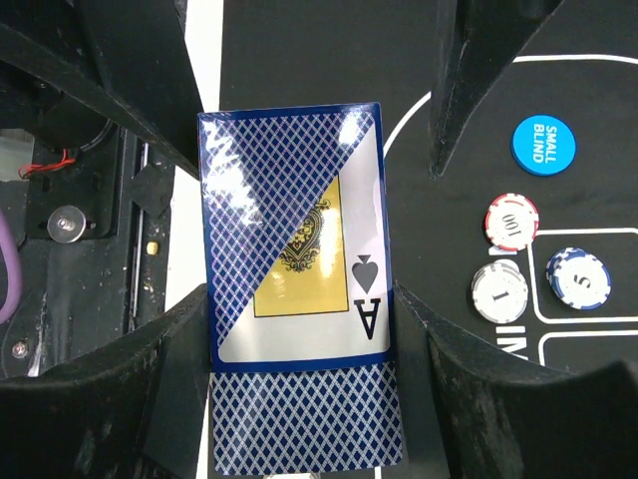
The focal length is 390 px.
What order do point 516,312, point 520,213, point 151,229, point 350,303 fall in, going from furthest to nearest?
point 151,229
point 520,213
point 516,312
point 350,303

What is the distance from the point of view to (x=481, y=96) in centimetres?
9.9

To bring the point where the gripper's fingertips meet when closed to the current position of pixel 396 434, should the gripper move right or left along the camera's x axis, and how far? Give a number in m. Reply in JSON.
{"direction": "right", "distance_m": 0.031}

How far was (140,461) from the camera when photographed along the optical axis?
78mm

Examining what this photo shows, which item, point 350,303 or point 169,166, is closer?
point 350,303

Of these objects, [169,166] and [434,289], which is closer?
[434,289]

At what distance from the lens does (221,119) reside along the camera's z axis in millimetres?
136

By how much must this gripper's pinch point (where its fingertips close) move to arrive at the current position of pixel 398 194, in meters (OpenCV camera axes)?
(0.067, -0.058, 0.164)

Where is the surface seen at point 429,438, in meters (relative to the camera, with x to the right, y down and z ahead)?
(0.026, 0.047, 0.093)

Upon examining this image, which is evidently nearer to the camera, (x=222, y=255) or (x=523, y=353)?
(x=222, y=255)

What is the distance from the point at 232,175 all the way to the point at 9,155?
0.988 ft

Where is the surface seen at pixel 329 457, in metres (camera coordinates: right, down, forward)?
(0.003, 0.070, 0.126)

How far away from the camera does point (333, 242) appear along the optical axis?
131 millimetres

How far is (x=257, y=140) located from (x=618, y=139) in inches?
12.88

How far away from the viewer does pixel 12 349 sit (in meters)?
0.293

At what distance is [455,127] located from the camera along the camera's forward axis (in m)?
0.112

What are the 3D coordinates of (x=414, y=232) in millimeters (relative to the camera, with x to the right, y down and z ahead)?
(73, -8, 308)

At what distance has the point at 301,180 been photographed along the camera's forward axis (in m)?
0.133

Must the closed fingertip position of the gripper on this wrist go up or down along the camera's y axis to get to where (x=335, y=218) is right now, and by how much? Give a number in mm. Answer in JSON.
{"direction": "up", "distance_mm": 28}

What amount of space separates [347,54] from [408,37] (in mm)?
55

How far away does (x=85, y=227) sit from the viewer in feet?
0.994

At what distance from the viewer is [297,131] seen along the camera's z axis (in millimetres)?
135

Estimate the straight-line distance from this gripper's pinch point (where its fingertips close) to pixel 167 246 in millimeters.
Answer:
210

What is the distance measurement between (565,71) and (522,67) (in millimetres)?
36

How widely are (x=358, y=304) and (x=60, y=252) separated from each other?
283 millimetres

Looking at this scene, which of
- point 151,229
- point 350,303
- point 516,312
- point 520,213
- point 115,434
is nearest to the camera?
point 115,434

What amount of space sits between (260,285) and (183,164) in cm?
5.6
